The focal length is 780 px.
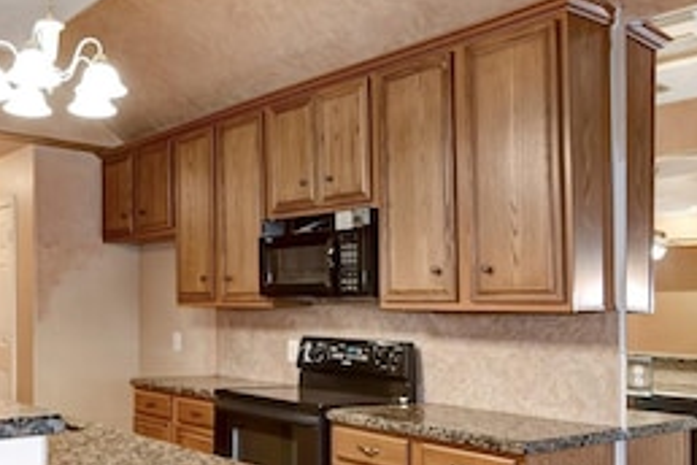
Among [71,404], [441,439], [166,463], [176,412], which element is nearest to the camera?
[166,463]

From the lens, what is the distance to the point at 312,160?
3905 mm

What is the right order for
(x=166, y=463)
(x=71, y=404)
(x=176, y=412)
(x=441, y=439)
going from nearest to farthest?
(x=166, y=463)
(x=441, y=439)
(x=176, y=412)
(x=71, y=404)

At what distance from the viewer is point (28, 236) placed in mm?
5146

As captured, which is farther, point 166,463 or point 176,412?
point 176,412

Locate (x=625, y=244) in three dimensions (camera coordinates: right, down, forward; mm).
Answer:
(1000, 58, 3160)

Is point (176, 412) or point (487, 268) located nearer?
point (487, 268)

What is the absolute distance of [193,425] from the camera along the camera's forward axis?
4039 millimetres

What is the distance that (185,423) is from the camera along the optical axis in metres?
4.10

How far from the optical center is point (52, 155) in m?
5.21

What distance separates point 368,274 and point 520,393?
2.63ft

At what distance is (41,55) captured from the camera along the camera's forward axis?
2415 mm

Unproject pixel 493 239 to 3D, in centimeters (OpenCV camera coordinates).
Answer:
(52, 4, 314)

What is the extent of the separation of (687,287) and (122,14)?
423 centimetres

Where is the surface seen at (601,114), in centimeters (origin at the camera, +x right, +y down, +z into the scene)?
(90, -42, 314)

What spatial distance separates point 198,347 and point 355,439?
2.11 meters

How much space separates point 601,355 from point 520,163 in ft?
2.58

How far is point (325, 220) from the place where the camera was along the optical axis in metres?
3.86

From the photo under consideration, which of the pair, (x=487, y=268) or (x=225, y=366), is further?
(x=225, y=366)

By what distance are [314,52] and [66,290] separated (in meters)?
2.48

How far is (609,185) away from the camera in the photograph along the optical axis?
3158 millimetres

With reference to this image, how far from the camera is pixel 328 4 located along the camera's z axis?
12.0 ft

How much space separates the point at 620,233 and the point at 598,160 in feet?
0.94
